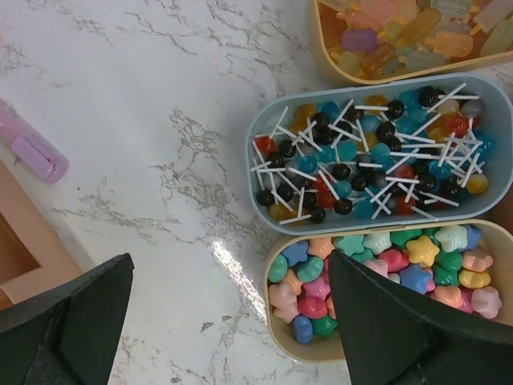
> can u tell if the wooden organiser located at (20,259) is left or right of gripper
Left for the wooden organiser located at (20,259).
> depth from camera for the wooden organiser located at (20,259)
11.7 inches or so.
